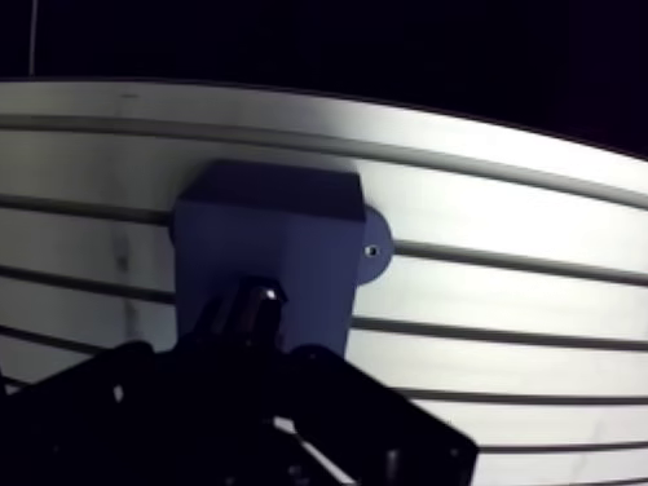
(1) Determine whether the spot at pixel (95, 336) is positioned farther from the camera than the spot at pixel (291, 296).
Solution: yes
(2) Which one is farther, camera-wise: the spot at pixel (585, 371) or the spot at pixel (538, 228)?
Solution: the spot at pixel (585, 371)
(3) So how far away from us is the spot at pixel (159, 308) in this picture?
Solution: ~28.6cm
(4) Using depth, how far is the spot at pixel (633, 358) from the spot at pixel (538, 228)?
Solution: ~13.7cm
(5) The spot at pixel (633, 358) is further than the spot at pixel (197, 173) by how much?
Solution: ~4.0cm
